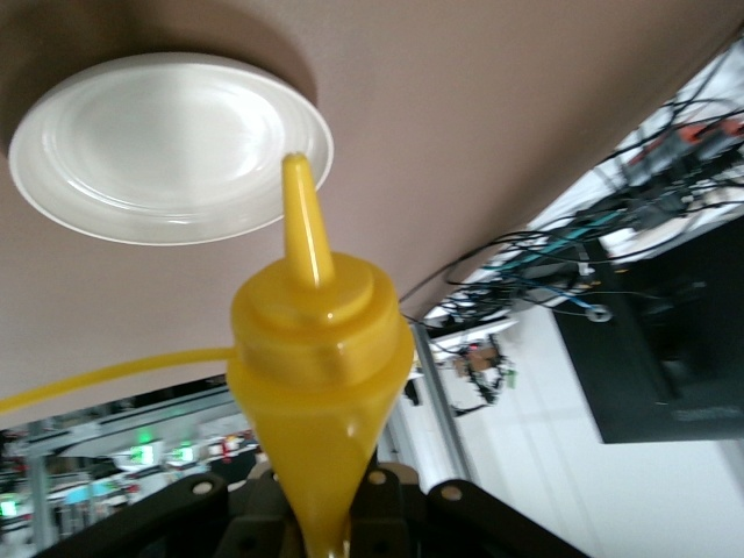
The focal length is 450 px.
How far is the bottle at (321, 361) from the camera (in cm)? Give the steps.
Actual size ≈ 4.0 cm
Endpoints: (232, 331), (401, 389)
Size in pixels = √((401 − 232)² + (389 − 331)²) = 179 px
Depth = focal length × actual size / size in pixels = 450 × 4.0 / 179 = 10.1 cm
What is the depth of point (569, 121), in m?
0.461
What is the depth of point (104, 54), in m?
0.236
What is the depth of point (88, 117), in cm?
26.4
